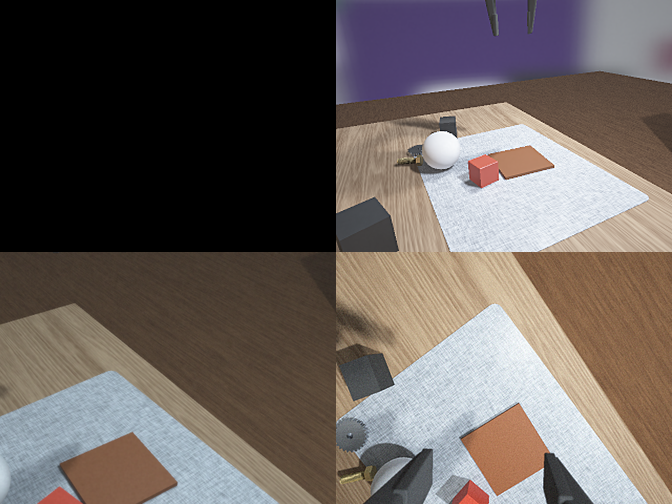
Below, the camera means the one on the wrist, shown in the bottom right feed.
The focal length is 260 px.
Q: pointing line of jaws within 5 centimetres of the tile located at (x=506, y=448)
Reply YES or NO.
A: NO
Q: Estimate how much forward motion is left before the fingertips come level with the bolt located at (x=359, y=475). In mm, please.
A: About 212 millimetres along the axis.
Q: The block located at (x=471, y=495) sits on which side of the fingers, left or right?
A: Going by the photo, left.
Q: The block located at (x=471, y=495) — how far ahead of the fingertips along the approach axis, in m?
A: Around 0.20 metres forward.
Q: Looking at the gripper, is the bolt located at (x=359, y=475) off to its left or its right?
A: The bolt located at (x=359, y=475)? left.
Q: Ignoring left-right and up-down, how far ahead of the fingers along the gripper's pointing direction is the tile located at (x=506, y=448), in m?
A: It's 0.23 metres.
